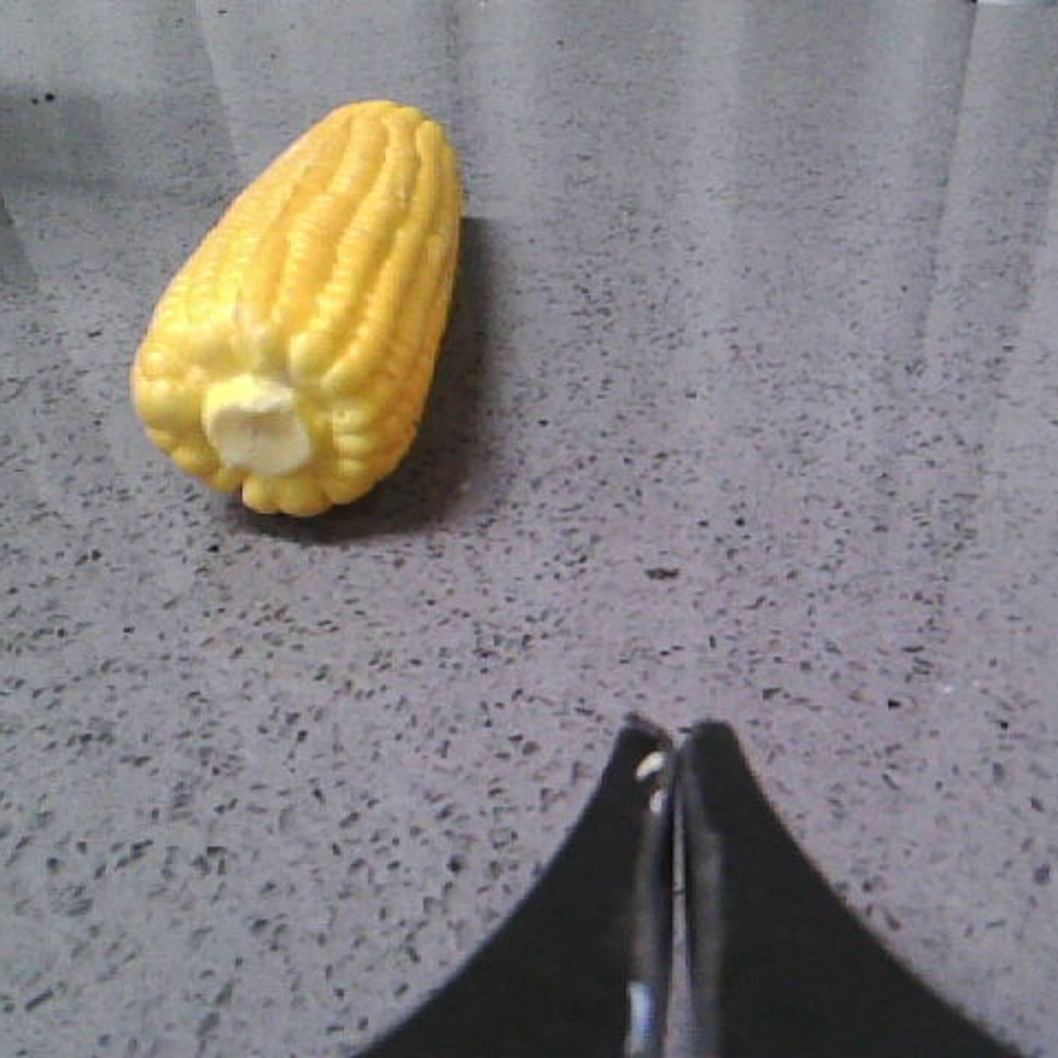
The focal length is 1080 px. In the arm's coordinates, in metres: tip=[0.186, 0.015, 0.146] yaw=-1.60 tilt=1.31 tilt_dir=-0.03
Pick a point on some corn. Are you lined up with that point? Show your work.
Corn: pixel (287, 353)
Spot straight below the gripper: (680, 997)
Offset right in the picture ≈ -0.067 m
Offset up in the picture ≈ 0.092 m
Picture right, in the arm's axes = (cos(yaw), sin(yaw)) = (cos(-1.60), sin(-1.60)) = (-0.029, -1.000)
Picture up, in the arm's axes = (-sin(yaw), cos(yaw)) = (1.000, -0.029)
Move = offset right × picture right + offset up × picture up = -0.067 × (-0.029, -1.000) + 0.092 × (1.000, -0.029) = (0.094, 0.064) m
Goal = tip + move = (0.186, 0.015) + (0.094, 0.064) = (0.280, 0.079) m
Length of the move = √(0.094² + 0.064²) = 0.114 m
Lined up (within 0.02 m)? 0.114 ≥ 0.02, so no
